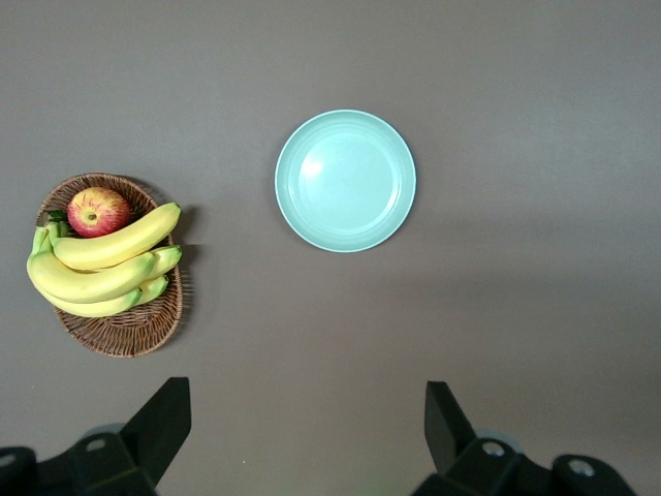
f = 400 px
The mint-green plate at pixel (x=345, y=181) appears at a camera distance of 0.580 metres.
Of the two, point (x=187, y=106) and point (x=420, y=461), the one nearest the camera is point (x=187, y=106).
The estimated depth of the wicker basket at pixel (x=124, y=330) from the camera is 0.626 metres.
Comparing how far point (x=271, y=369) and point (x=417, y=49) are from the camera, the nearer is point (x=417, y=49).
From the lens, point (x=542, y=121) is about 0.564 metres away.
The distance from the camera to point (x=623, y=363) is 0.620 metres.
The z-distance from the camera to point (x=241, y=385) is 0.649 metres.
